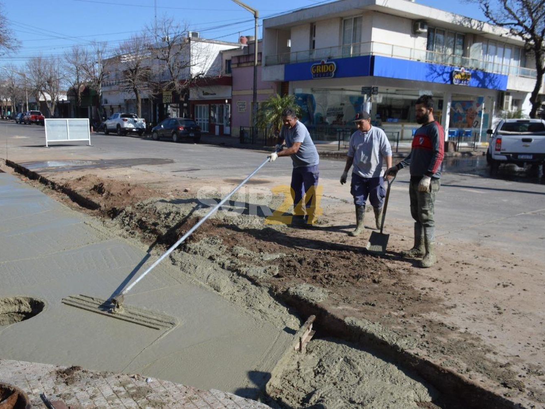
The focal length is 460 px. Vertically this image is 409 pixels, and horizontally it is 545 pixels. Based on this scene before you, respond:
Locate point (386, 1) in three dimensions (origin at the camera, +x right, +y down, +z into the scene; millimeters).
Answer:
(5780, -10289, 23409)

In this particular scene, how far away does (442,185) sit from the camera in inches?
473

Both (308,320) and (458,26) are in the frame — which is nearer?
(308,320)

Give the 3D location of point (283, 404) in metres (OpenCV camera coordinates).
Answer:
(0.07, 1.34, 3.08)

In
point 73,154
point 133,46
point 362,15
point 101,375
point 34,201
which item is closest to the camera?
point 101,375

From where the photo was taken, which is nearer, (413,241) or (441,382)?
(441,382)

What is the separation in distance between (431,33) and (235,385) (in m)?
28.8

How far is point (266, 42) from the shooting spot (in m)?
29.8

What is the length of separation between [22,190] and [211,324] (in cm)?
803

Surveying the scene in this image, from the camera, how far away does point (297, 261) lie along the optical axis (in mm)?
5233

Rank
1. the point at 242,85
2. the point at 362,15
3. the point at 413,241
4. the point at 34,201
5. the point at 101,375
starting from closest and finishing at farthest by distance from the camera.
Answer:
the point at 101,375 < the point at 413,241 < the point at 34,201 < the point at 362,15 < the point at 242,85

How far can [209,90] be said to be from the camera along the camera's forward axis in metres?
36.5

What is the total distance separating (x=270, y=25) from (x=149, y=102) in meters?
21.8

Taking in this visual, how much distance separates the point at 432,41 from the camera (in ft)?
91.7

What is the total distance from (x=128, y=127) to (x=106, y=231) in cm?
2993

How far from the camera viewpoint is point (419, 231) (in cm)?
541

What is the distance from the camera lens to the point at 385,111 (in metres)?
26.7

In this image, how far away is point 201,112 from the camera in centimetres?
3875

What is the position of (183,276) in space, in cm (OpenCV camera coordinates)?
(-100, 81, 509)

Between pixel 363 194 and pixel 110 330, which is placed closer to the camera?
pixel 110 330

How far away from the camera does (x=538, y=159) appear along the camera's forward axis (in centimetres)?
1487

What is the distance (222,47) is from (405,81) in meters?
18.6

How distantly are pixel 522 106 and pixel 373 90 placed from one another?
63.2ft
